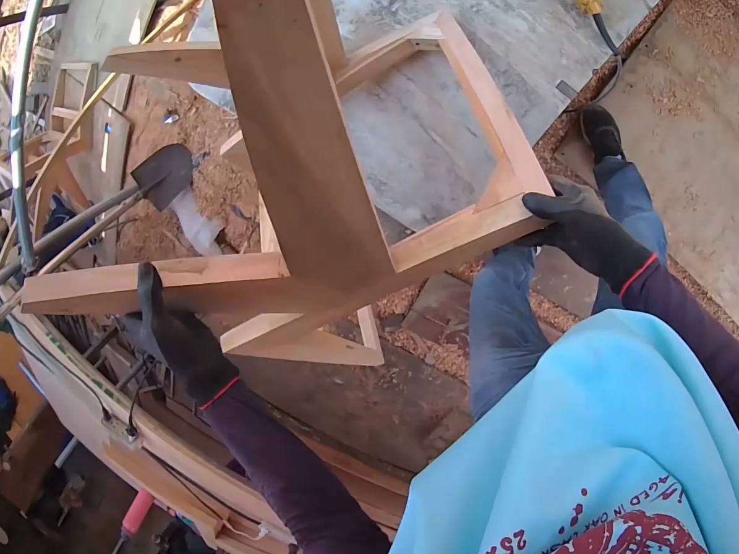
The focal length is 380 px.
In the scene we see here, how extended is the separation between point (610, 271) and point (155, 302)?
0.478 m

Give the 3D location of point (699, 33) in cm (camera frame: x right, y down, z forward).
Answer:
(89.0, -75.1, 60.8)

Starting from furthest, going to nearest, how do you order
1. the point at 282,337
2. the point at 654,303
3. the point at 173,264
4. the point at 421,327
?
1. the point at 421,327
2. the point at 282,337
3. the point at 173,264
4. the point at 654,303

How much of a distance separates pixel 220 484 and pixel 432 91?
112.5 centimetres

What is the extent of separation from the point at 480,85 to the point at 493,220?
0.219 metres

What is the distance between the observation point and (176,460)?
90.8 centimetres

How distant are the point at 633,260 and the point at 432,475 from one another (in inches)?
12.41

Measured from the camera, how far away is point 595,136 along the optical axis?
87.9cm

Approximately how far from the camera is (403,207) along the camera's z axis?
0.855 meters

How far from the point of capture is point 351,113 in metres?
0.760

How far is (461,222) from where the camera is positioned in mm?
441

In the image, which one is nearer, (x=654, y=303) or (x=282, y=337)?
(x=654, y=303)

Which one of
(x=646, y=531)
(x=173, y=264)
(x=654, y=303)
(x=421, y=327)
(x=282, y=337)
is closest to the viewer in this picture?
(x=646, y=531)

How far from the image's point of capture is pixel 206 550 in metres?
1.419

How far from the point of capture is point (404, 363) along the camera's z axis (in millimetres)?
1495

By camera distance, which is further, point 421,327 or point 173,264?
point 421,327

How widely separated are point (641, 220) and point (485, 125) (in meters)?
0.424

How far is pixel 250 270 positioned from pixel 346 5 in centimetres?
61.6

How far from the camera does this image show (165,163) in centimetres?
152.4

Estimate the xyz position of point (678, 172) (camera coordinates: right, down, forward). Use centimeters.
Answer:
(93.4, -35.0, 85.8)

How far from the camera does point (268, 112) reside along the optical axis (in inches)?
8.13

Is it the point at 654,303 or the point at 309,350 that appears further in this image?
the point at 309,350

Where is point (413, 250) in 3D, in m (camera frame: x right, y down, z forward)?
(0.053, -0.032, 0.462)
